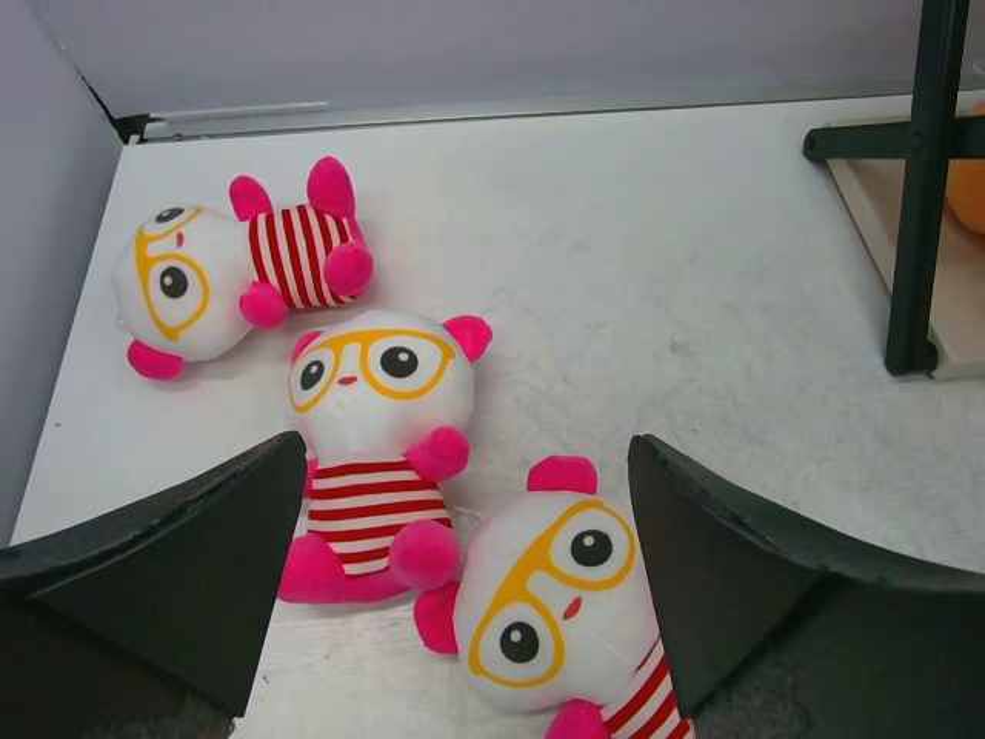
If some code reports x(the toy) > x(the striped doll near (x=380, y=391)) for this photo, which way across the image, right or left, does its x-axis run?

Left

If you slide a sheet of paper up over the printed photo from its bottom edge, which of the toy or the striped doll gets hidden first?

The striped doll

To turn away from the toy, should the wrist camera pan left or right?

Right

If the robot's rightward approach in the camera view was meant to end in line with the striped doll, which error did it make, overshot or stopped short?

Overshot

